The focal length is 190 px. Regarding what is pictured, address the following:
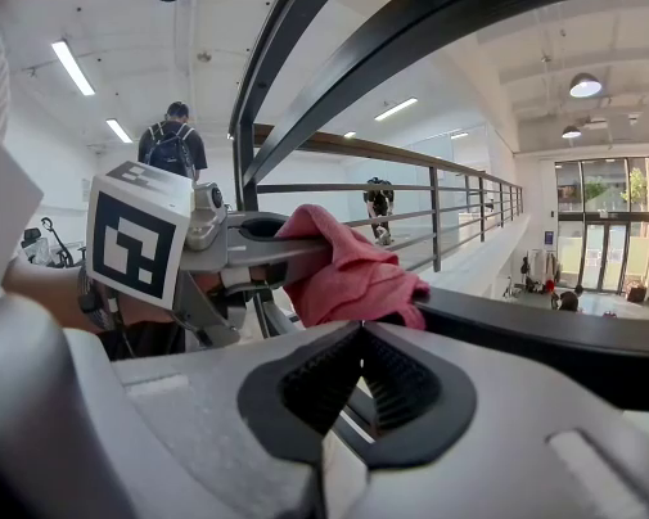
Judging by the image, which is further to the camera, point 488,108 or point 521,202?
point 521,202

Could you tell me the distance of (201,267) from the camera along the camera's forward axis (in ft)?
0.385

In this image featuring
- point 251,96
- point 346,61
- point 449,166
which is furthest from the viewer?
point 449,166

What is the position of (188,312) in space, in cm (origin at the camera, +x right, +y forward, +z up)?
(-9.5, 12.6, -3.9)

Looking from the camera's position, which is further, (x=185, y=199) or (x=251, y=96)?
(x=251, y=96)

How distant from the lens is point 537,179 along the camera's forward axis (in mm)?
3303

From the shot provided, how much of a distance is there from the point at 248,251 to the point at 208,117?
5658 mm

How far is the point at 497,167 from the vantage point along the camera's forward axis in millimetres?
2744

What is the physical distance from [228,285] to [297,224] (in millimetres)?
74

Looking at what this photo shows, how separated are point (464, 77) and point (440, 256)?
211.2 centimetres

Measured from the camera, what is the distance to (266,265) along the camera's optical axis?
0.481ft

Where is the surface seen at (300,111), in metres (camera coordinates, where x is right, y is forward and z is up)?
(-0.029, 0.156, 0.140)

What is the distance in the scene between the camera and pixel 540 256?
3668 mm

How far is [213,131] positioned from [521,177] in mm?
9156

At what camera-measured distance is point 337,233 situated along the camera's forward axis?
161mm

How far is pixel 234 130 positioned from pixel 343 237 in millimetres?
595

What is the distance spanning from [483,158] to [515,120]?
252.9cm

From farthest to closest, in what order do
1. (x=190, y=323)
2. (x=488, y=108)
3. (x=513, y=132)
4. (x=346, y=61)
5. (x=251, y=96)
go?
(x=513, y=132), (x=488, y=108), (x=251, y=96), (x=190, y=323), (x=346, y=61)

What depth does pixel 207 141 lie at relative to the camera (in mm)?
4644

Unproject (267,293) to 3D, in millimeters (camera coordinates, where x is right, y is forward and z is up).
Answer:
(-160, 557, -97)

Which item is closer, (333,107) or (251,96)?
(333,107)

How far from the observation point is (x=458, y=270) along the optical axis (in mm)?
1293

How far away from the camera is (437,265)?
1.302m
